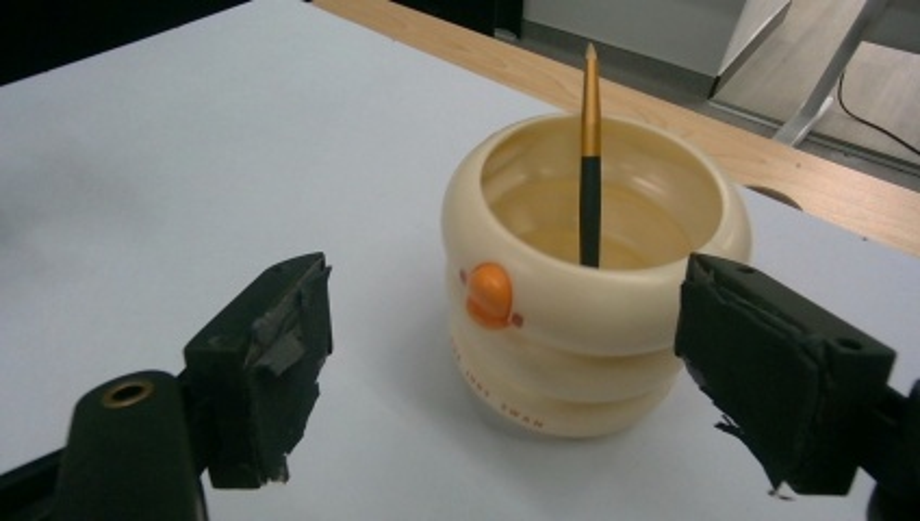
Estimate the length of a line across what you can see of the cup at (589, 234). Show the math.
Physical size: about 12.3 cm
Edges: (488, 404), (653, 128)
Apparent size = sqrt((653 - 488)^2 + (404 - 128)^2) = 322 px
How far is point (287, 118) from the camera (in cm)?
36.1
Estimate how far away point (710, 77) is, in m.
1.49
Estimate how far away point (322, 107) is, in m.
0.37
